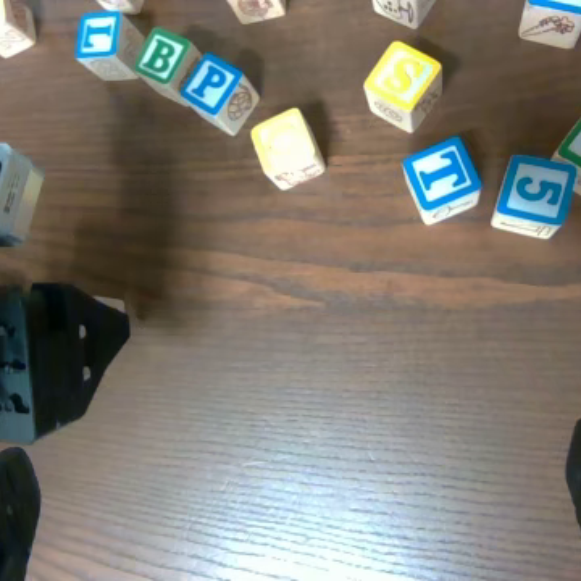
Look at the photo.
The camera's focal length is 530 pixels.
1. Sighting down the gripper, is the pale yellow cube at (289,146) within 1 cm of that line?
No
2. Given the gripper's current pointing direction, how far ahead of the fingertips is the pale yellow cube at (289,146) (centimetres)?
22 cm
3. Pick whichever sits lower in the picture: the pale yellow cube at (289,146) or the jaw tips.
The jaw tips
